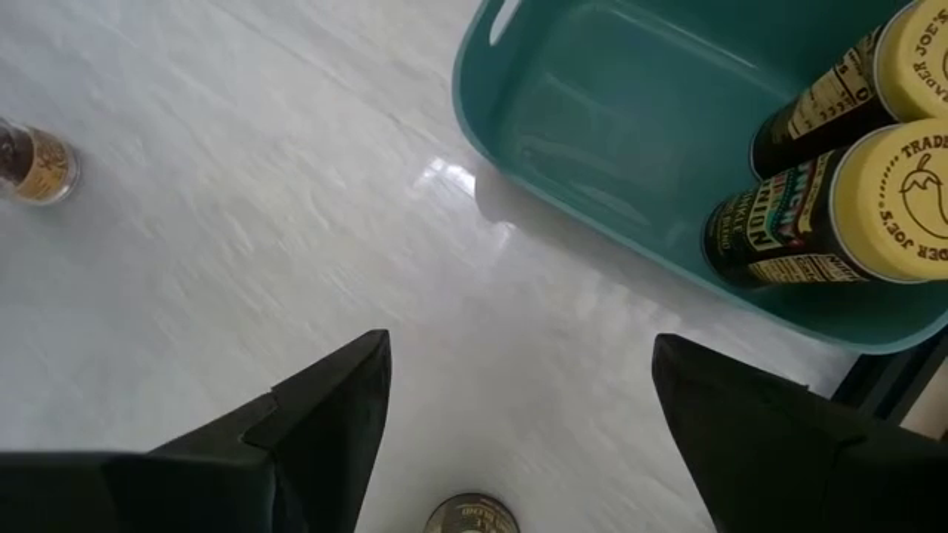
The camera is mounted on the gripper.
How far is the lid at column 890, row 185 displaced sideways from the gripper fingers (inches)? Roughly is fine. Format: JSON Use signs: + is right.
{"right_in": 4}

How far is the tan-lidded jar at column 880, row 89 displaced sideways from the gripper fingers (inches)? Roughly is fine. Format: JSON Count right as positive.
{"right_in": 5}

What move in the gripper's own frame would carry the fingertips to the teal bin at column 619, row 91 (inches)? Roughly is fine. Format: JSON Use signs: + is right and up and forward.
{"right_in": 3, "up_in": 2, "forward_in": 7}

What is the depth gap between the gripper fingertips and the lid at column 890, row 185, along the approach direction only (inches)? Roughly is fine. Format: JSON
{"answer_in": 2}

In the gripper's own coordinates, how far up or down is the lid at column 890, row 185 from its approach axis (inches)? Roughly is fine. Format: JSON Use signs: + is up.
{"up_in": 1}

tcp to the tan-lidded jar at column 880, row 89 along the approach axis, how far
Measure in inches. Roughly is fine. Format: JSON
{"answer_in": 3}

